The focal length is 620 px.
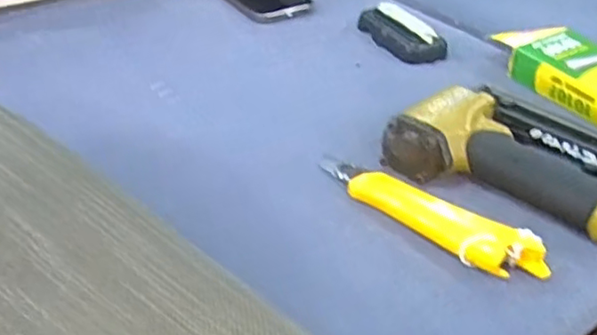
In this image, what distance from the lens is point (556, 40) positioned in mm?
588

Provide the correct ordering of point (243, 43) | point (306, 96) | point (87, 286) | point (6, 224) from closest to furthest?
1. point (87, 286)
2. point (6, 224)
3. point (306, 96)
4. point (243, 43)

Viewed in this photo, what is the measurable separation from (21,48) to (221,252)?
334mm

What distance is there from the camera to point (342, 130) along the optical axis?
0.510 m

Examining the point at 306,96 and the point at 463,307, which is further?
the point at 306,96

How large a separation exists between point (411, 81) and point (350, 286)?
278 millimetres

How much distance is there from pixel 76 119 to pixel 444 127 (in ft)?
0.974

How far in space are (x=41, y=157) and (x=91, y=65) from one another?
257 millimetres

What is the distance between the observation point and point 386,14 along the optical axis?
2.141ft

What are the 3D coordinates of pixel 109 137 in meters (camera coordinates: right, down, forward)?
(-0.152, -0.024, 0.498)

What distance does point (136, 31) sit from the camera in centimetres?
63.0

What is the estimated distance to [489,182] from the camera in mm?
453

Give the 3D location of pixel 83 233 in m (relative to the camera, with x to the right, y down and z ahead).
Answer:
(-0.102, 0.031, 0.292)

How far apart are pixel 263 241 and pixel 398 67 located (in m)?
0.281

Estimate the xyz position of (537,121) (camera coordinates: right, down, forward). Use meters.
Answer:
(0.193, -0.037, 0.494)

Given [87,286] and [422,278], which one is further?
[422,278]

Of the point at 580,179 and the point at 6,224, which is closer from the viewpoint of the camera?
the point at 6,224

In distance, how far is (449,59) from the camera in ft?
2.050

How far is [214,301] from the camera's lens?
26.9 cm

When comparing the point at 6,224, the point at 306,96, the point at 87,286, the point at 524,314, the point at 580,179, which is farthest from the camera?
the point at 306,96

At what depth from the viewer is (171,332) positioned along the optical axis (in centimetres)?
25.1

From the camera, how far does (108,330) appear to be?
0.249m

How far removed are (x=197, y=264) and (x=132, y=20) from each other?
428 millimetres
